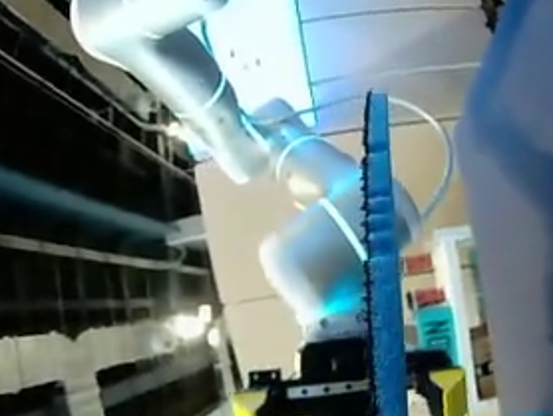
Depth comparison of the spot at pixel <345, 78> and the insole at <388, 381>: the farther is the spot at pixel <345, 78>.
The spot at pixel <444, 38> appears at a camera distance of 2.3 m.
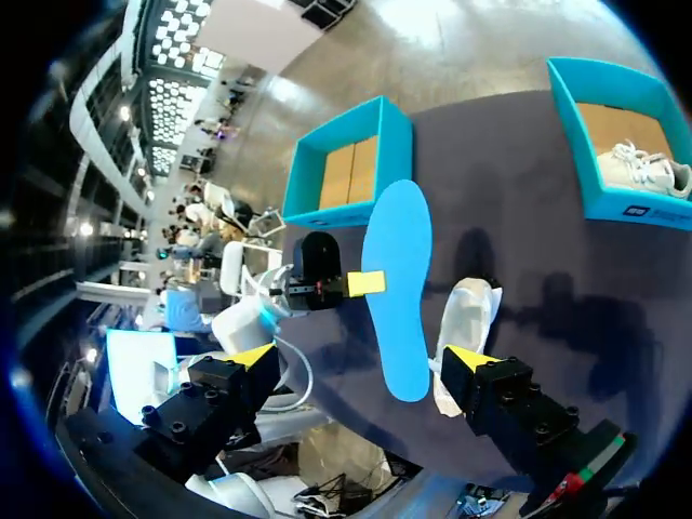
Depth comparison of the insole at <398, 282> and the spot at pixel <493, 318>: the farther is the spot at pixel <493, 318>.
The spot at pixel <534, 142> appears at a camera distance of 0.3 m.
